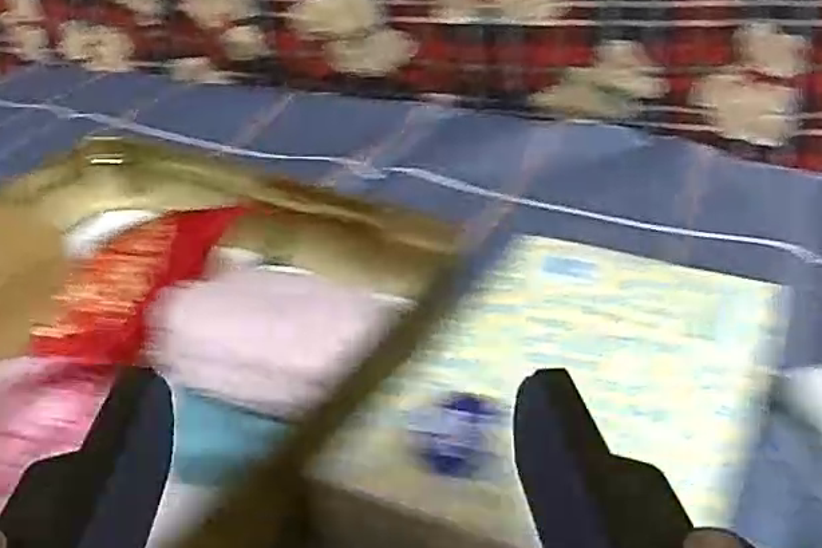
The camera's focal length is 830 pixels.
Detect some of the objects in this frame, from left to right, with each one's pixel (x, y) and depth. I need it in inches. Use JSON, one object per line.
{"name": "red snack packet", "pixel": [99, 316], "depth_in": 10.4}
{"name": "pink cloth", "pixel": [269, 340], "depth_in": 9.3}

